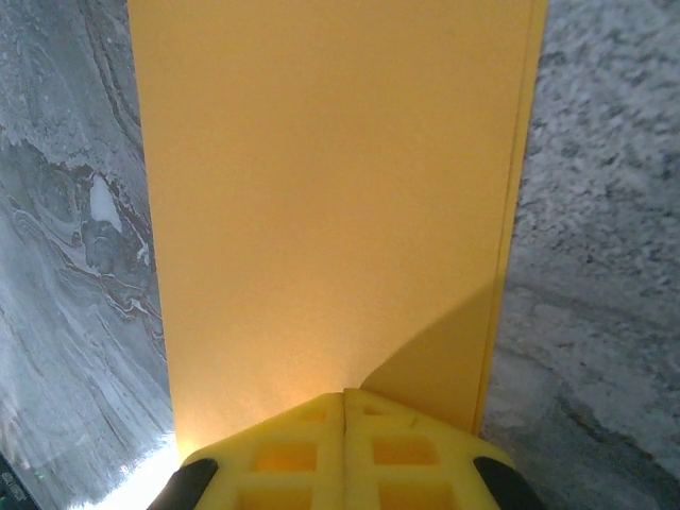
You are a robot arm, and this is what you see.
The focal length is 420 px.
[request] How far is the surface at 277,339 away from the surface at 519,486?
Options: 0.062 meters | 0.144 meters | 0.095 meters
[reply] 0.062 meters
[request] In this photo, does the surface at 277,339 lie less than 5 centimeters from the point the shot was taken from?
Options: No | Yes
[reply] No
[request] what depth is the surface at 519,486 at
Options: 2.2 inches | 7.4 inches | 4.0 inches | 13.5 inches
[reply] 2.2 inches
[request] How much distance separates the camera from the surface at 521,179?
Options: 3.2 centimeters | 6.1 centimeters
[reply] 6.1 centimeters
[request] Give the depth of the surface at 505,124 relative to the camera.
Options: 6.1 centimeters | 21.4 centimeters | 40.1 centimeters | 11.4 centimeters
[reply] 6.1 centimeters
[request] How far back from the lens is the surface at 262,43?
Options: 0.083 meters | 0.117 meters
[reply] 0.083 meters
